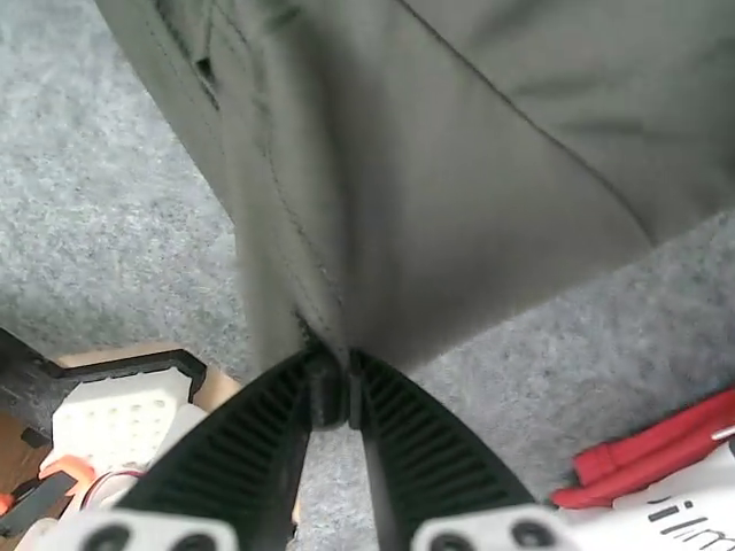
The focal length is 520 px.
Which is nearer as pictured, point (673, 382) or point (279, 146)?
point (279, 146)

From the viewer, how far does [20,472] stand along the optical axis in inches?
9.12

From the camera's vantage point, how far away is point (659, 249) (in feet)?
0.596

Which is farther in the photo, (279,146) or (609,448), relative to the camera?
(609,448)

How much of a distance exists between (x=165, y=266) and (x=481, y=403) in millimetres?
140

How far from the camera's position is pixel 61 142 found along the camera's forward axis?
0.176 meters

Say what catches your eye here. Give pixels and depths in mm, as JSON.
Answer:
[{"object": "olive shirt", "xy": [436, 172], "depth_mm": 164}]

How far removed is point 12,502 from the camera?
8.45 inches

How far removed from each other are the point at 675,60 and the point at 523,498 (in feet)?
0.430

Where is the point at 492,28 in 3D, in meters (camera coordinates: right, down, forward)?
(0.031, -0.068, 0.143)

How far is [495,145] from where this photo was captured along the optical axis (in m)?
0.160

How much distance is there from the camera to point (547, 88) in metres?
0.152

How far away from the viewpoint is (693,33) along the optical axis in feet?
0.481

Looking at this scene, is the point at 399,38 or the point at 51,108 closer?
the point at 399,38

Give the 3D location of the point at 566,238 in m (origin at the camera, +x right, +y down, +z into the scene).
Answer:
(0.061, -0.012, 0.169)

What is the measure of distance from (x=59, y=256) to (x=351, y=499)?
0.171m

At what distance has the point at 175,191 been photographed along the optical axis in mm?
182

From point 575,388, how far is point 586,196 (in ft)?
0.294
